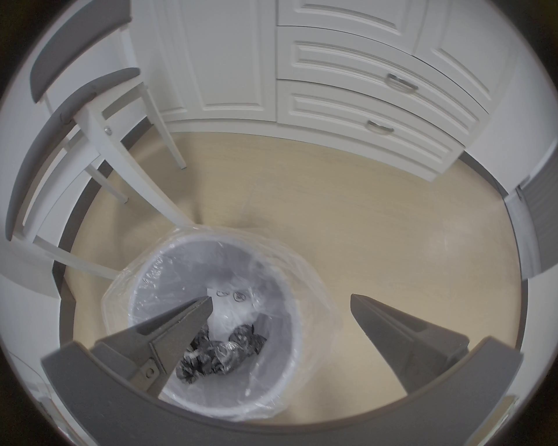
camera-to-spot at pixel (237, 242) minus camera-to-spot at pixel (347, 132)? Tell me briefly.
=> That's about -13 inches.
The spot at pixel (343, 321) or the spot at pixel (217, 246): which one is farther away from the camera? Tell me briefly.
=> The farther one is the spot at pixel (343, 321).
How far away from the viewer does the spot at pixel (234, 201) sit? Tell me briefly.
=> 19 inches or so.
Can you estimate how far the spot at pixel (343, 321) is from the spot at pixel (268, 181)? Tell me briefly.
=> That's roughly 19 inches.
